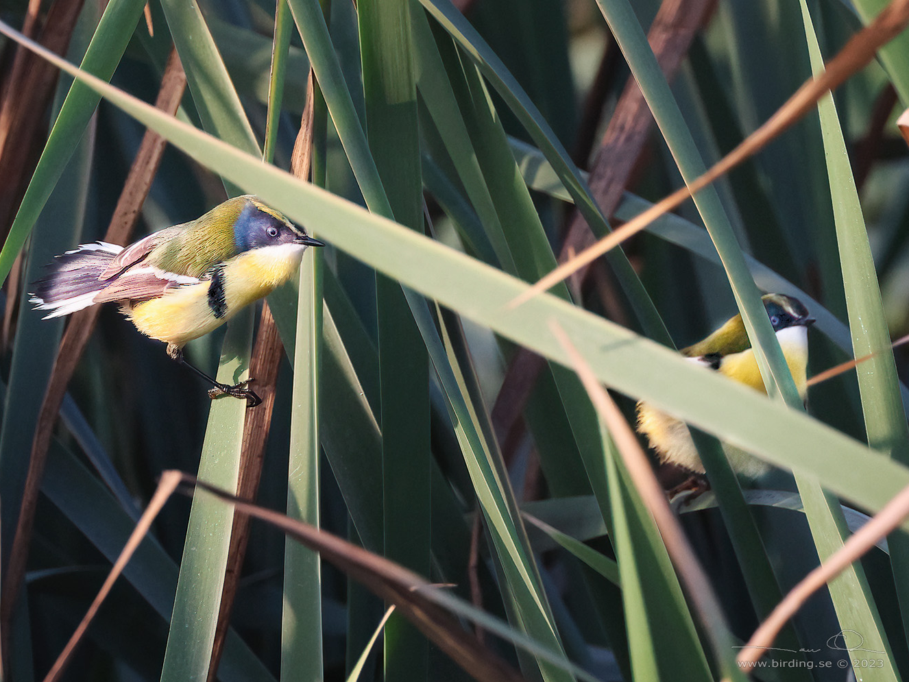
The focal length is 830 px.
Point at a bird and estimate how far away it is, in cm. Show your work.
Pixel: (182, 275)
Edges: (32, 302), (322, 245)
Apparent size = √((322 - 32)² + (302 - 245)²) = 296 px
True size ≈ 11.0 cm
Depth = focal length · true size / apparent size = 830 · 11.0 / 296 = 30.8 cm
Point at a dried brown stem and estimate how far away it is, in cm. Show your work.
Pixel: (84, 330)
Edges: (6, 622), (175, 51)
Apparent size = √((175 - 6)² + (622 - 51)²) = 595 px
True size ≈ 22.7 cm
Depth = focal length · true size / apparent size = 830 · 22.7 / 595 = 31.7 cm
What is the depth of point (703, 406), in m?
0.147
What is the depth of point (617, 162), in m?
0.341
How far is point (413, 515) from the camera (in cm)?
26.4
